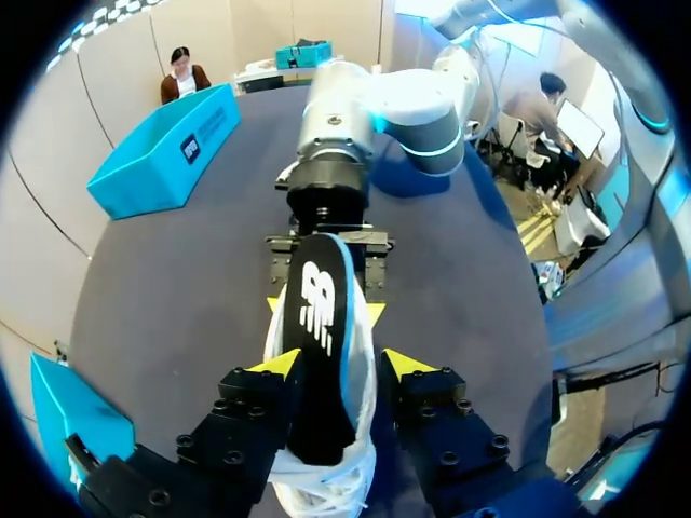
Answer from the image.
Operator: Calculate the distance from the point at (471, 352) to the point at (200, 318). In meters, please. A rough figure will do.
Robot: 0.36 meters
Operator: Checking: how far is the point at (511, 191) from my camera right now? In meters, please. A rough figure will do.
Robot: 1.51 meters
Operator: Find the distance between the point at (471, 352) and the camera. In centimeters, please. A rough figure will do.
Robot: 24 centimeters
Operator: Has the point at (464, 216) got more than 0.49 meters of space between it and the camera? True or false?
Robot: false
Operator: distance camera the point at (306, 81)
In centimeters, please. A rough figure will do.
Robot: 137 centimeters
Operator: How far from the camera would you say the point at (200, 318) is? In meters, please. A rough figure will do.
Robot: 0.26 meters
